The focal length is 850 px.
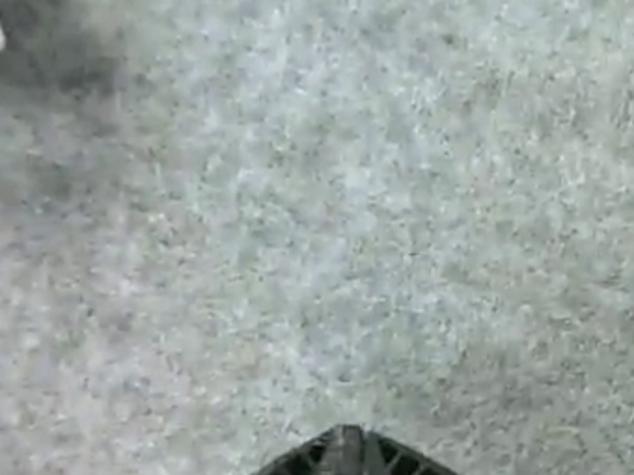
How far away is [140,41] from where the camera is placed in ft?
0.498

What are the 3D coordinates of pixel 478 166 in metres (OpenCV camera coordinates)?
(0.028, -0.013, 0.149)

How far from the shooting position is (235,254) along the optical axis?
149 mm

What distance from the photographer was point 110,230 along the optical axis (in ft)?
0.491

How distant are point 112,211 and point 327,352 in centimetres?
4.4

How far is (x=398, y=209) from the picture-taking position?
149 millimetres

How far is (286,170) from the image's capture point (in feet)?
0.491

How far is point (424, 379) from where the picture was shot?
146 mm

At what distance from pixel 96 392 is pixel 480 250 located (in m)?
0.070

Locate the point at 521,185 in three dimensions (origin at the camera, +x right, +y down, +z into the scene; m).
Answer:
(0.036, -0.009, 0.149)

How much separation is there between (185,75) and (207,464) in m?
0.067

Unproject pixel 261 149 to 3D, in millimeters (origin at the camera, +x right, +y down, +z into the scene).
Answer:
(-9, -15, 150)

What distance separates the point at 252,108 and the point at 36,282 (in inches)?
1.85

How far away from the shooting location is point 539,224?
0.148 m

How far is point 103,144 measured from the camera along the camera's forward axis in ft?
0.495

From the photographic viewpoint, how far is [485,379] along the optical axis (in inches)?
5.75

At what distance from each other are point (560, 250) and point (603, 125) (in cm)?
2.4

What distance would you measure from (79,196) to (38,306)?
0.020m
